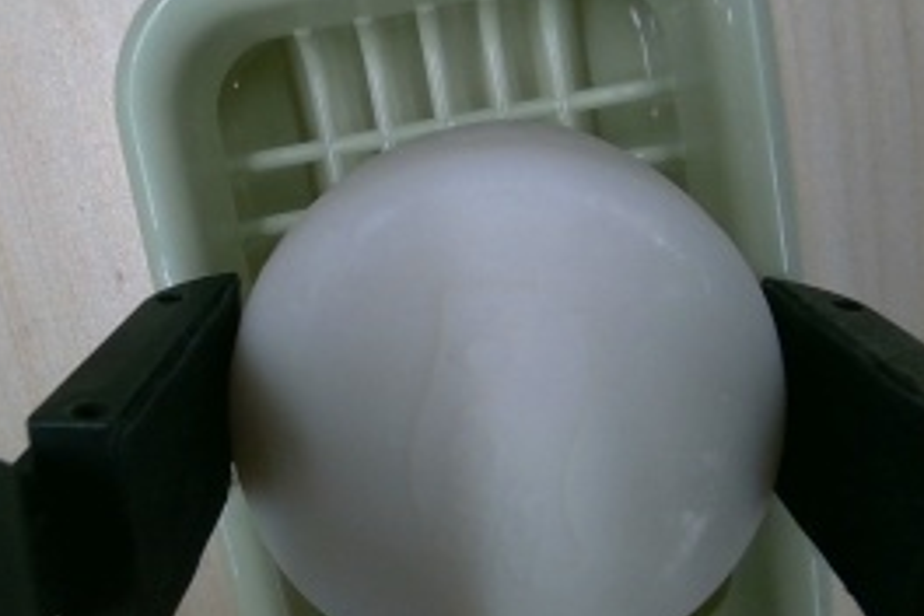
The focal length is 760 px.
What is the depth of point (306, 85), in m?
0.113
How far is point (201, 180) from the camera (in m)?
0.102
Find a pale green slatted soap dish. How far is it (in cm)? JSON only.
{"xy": [558, 1], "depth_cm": 10.7}
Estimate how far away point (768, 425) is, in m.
0.075
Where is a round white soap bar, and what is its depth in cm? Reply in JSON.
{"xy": [509, 351], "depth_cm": 7.0}
